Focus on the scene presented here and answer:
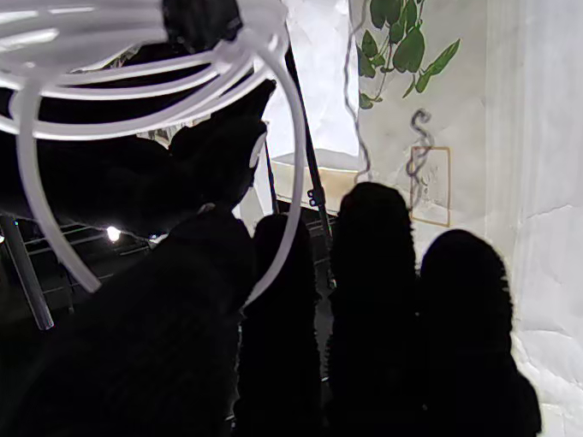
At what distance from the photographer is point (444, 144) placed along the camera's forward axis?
2.457 ft

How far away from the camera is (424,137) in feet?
2.59

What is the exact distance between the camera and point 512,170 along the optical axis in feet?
2.12

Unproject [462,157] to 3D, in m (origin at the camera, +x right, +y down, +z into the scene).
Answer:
(0.258, -0.090, 0.721)

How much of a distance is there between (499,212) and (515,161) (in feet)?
0.25

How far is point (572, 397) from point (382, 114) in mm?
542

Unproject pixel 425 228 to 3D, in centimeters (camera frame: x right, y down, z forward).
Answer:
(23.2, 2.0, 81.5)

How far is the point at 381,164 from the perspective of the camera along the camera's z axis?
0.90m

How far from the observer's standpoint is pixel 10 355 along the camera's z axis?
4.76 m

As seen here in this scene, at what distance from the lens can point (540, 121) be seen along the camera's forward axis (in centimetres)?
60.4

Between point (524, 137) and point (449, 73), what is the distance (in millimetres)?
161

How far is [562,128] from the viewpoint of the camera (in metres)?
0.58

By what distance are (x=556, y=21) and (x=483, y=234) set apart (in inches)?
11.42

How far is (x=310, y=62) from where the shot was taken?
3.469ft

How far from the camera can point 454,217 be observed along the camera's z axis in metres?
0.76

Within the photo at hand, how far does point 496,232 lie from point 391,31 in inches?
15.01

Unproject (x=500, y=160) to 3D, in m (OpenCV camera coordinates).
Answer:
(0.289, -0.079, 0.663)

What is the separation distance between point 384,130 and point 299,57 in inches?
13.26
